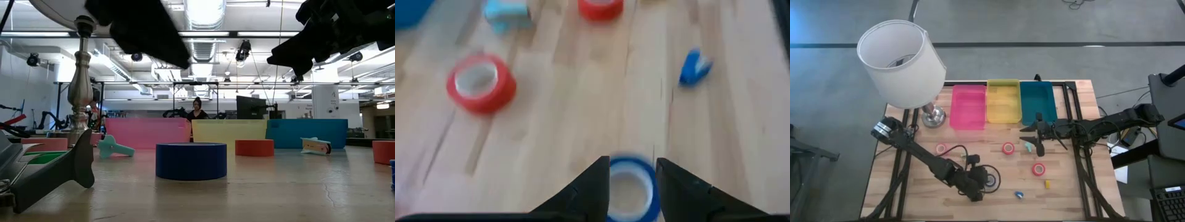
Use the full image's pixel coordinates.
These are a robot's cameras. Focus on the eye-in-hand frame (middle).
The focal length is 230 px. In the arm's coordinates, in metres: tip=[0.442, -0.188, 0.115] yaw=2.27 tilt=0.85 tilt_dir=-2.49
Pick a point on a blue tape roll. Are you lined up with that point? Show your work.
Blue tape roll: pixel (631, 197)
Going straight down, the gripper lands at: (619, 203)
Error right in the picture: about 0.010 m
Error up in the picture: about 0.004 m
Picture right, in the arm's axes = (cos(yaw), sin(yaw)) = (cos(2.27), sin(2.27)) = (-0.644, 0.765)
Picture up, in the arm's axes = (-sin(yaw), cos(yaw)) = (-0.765, -0.644)
Move = error right * picture right + error up * picture up = 0.010 * (-0.644, 0.765) + 0.004 * (-0.765, -0.644) = (-0.010, 0.005) m
Target = tip + move = (0.442, -0.188) + (-0.010, 0.005) = (0.432, -0.183) m
Distance to move = sqrt((-0.010)^2 + 0.005^2) = 0.011 m
Lined up (within 0.02 m)? 0.011 < 0.02, so yes
